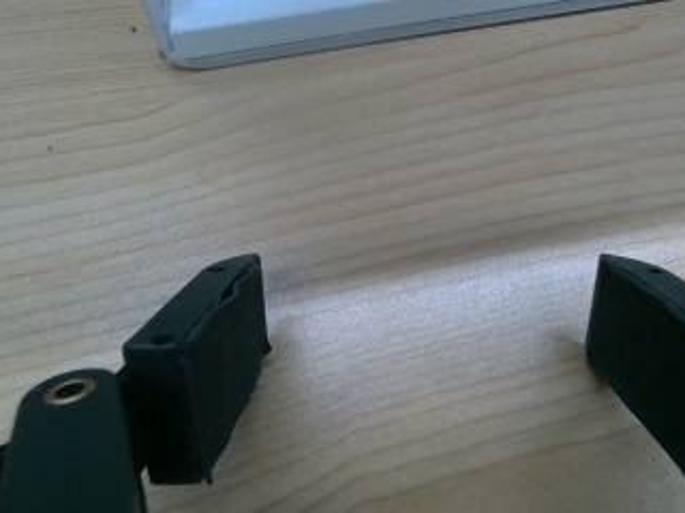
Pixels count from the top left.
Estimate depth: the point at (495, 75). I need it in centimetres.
In this image, the depth of the point at (495, 75) is roughly 14.6 centimetres.
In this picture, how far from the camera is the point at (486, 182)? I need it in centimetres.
From the viewpoint of this photo, the point at (486, 182) is 12.6 centimetres away.
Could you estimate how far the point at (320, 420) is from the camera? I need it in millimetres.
The point at (320, 420) has a depth from the camera of 99 millimetres.
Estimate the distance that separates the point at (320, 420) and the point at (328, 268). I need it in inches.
A straight line from the point at (320, 420) to the point at (328, 268) would be 1.4 inches long.
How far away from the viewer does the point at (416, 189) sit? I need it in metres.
The camera is separated from the point at (416, 189) by 0.127 metres.
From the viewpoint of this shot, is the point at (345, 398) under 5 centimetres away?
No
